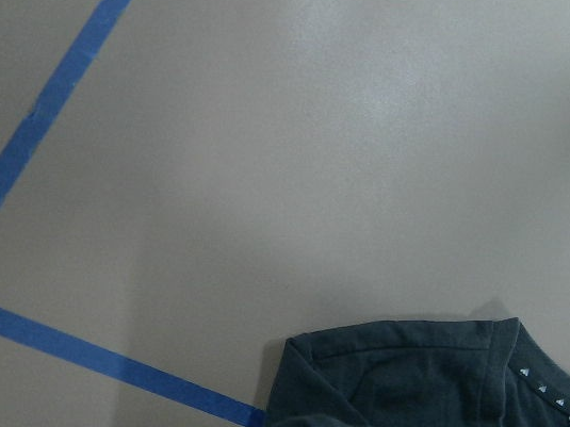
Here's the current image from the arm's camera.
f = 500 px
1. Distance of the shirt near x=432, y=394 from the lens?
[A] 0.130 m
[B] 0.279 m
[B]
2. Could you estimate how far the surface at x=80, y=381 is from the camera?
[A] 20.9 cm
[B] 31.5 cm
[A]
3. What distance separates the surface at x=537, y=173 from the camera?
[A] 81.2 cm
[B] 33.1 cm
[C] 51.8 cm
[B]
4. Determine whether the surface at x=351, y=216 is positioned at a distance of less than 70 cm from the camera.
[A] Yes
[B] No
[A]
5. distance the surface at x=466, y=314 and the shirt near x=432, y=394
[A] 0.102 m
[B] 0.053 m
[B]
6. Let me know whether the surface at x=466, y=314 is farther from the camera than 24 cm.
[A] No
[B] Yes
[B]
